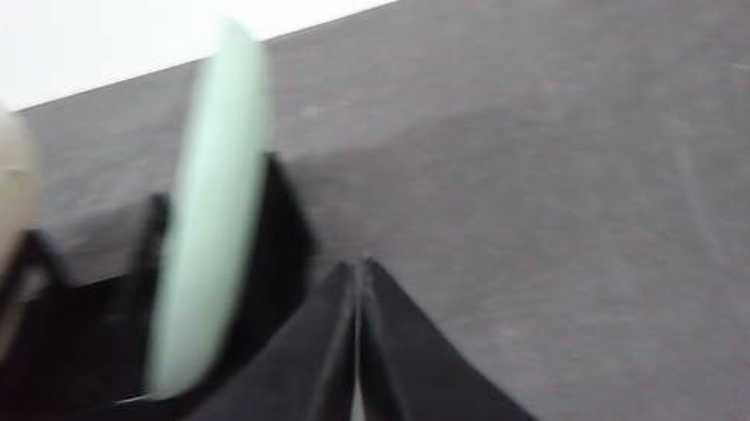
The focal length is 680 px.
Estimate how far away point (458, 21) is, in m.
0.662
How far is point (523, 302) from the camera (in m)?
0.361
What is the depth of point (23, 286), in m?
0.418
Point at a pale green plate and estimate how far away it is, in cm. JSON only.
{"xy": [209, 229], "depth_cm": 27.5}
